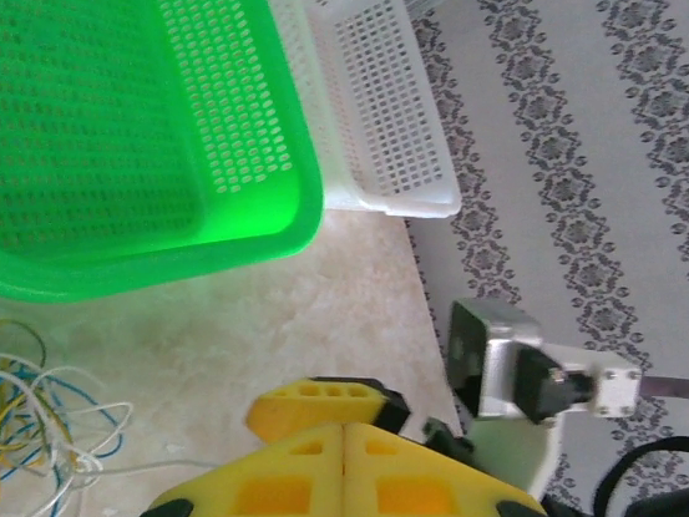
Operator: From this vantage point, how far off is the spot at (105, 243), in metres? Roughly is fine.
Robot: 0.32 metres
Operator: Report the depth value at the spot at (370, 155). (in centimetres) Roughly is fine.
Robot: 64 centimetres
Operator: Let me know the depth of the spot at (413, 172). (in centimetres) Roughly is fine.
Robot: 62 centimetres
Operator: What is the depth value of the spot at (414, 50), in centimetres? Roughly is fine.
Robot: 62 centimetres
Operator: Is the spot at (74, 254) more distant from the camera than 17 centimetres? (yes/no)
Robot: Yes
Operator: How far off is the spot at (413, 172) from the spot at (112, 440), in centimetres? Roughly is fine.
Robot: 45 centimetres
